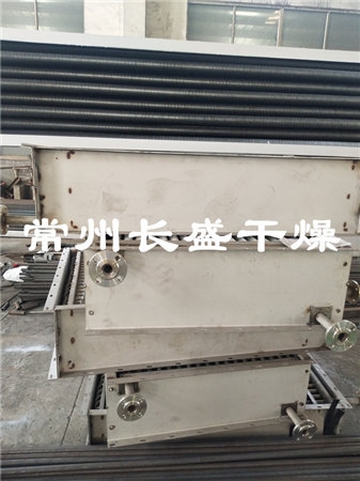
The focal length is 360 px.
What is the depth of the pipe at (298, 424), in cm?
176.3
